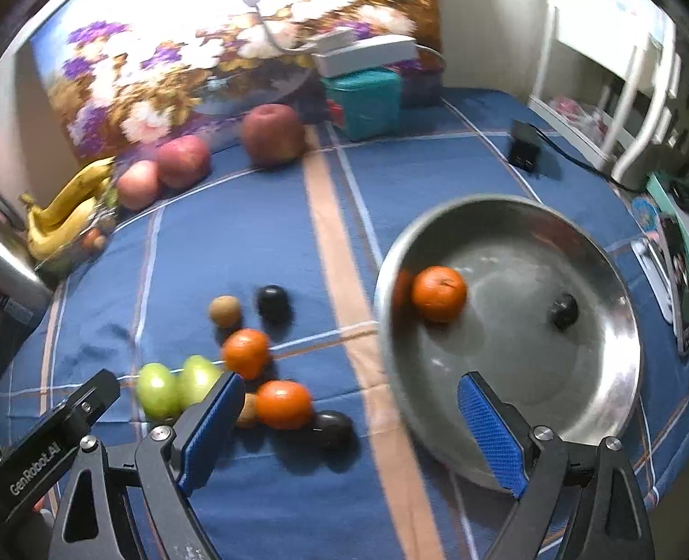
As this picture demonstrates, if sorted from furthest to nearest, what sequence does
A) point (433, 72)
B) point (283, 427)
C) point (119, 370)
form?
point (433, 72), point (119, 370), point (283, 427)

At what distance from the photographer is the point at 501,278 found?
212 mm

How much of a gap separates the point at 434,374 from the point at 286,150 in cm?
27.1

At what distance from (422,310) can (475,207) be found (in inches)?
4.15

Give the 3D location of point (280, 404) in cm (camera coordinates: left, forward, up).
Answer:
(3.9, 15.5, -7.4)

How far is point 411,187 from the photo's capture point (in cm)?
27.1

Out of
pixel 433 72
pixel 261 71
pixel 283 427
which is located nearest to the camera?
pixel 283 427

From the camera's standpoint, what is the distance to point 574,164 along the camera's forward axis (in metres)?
0.289

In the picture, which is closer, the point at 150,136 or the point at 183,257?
the point at 183,257

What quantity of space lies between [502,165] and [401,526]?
37.3 centimetres

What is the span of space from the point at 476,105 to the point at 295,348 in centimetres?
46.4

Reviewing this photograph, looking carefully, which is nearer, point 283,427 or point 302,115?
point 283,427

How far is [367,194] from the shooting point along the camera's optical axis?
269mm

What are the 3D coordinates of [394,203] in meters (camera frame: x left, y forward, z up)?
(-0.047, 0.260, 0.073)

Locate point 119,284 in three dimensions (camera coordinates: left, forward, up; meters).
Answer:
(0.263, 0.256, 0.000)

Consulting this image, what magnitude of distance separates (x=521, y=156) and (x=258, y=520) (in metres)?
0.438

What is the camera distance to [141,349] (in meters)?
0.211

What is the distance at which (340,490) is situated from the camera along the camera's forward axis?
147 mm

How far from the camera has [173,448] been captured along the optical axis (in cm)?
6.0

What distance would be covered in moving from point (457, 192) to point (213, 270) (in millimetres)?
250

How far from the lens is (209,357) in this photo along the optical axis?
20.3cm

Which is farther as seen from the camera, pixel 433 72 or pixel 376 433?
pixel 433 72

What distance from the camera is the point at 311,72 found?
1.005ft
